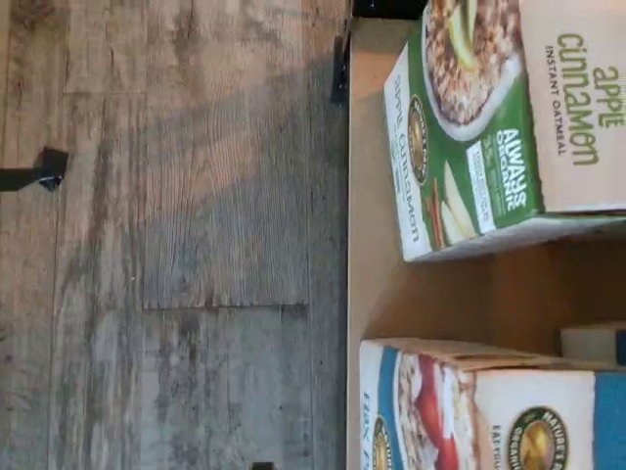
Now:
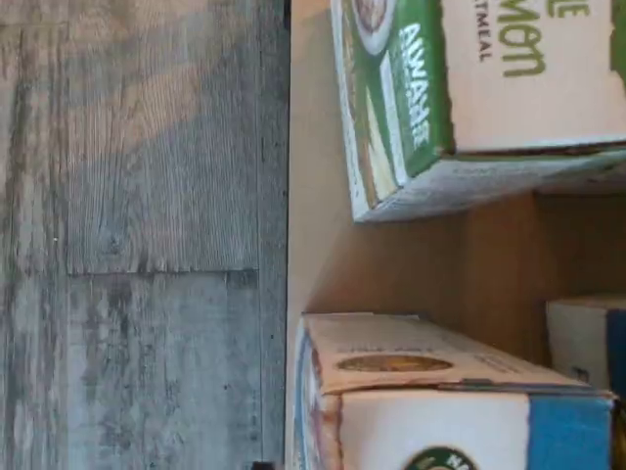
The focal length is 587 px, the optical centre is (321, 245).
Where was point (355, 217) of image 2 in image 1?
[406, 258]
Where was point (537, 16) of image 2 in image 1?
[592, 126]
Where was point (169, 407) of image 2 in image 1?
[231, 426]
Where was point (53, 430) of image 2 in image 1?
[127, 448]
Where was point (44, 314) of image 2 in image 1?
[121, 345]
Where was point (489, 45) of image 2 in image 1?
[564, 145]
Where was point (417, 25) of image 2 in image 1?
[515, 131]
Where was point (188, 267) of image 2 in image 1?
[248, 302]
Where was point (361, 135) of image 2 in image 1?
[430, 195]
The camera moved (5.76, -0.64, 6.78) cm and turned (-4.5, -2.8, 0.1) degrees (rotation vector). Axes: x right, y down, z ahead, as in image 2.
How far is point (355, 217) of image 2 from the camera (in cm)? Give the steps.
Match in image 1: (406, 258)
Lens distortion: small
With the camera's turn undone = (406, 258) rotated by (4.5, 2.8, -0.1) degrees = (436, 212)
Disparity in x = 436 - 355 = 81 px
Pixels from centre = 436 - 321 = 115 px
Depth = (focal length * move right - pixels from centre * move ahead) / disparity = (587 * 5.76 - 115 * 6.78) / 81 = (3381.12 - 779.7) / 81 = 2601.42 / 81 = 32.1 cm
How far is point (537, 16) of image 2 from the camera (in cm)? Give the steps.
Match in image 1: (592, 126)
Lens distortion: small
With the camera's turn undone = (592, 126) rotated by (4.5, 2.8, -0.1) degrees = (633, 73)
Disparity in x = 633 - 537 = 96 px
Pixels from centre = 633 - 321 = 312 px
Depth = (focal length * move right - pixels from centre * move ahead) / disparity = (587 * 5.76 - 312 * 6.78) / 96 = (3381.12 - 2115.36) / 96 = 1265.76 / 96 = 13.2 cm
